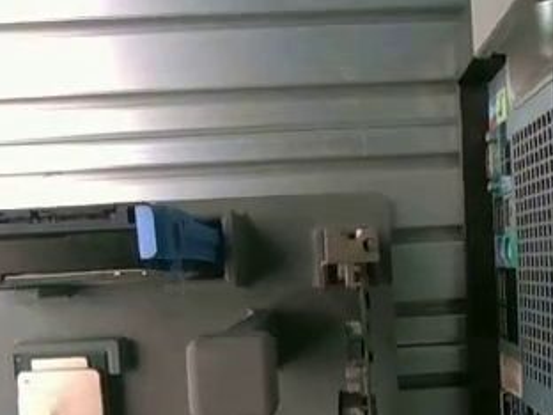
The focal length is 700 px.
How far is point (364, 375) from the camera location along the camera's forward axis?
29.0 cm

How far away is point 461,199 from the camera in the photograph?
1.227ft

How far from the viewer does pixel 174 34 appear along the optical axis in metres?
0.395

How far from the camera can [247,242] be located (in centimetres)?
37.3

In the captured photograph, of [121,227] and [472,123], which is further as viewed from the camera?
[472,123]

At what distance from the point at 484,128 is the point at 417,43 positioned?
0.062 metres

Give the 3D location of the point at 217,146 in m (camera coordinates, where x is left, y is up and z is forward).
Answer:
(0.031, 0.032, 0.388)

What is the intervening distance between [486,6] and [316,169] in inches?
4.97

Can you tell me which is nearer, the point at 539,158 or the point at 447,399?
the point at 539,158

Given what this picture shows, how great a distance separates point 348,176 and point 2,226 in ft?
0.643

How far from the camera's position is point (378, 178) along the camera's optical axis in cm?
38.0

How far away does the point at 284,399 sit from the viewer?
1.207 feet

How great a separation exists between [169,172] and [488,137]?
0.556 ft

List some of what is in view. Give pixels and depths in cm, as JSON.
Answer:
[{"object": "hard drive", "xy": [55, 243], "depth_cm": 23.0}, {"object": "processor chip", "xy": [62, 403], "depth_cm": 35.9}, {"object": "gpu", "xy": [358, 385], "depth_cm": 29.9}]

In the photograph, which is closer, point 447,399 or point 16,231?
point 16,231

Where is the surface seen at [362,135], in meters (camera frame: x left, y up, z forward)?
(-0.047, 0.038, 0.382)

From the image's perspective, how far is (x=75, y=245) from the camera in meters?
0.229

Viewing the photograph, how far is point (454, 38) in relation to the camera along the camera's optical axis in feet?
1.246
